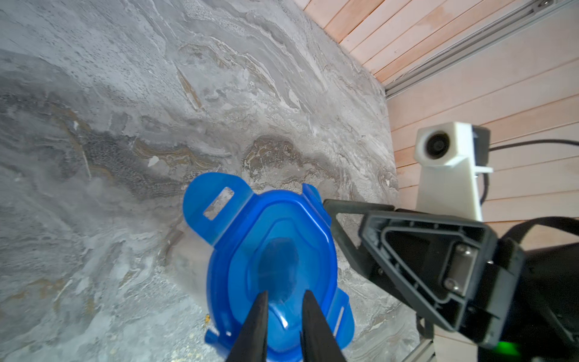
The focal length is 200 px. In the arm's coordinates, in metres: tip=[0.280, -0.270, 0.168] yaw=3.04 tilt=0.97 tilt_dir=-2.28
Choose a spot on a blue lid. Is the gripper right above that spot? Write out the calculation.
Blue lid: pixel (268, 234)
Spot straight below the gripper: (188, 271)
Error right in the picture ≈ 0.000 m
Error up in the picture ≈ 0.029 m
Picture right, in the arm's axes = (cos(yaw), sin(yaw)) = (cos(3.04), sin(3.04)) = (-0.995, 0.101)
Picture up, in the arm's axes = (-sin(yaw), cos(yaw)) = (-0.101, -0.995)
Move = error right × picture right + error up × picture up = 0.000 × (-0.995, 0.101) + 0.029 × (-0.101, -0.995) = (-0.003, -0.029) m
Target = tip + move = (0.280, -0.270) + (-0.003, -0.029) = (0.277, -0.299) m
Length of the move = √((-0.003)² + (-0.029)²) = 0.029 m
Lined up (within 0.02 m)? 0.029 ≥ 0.02, so no
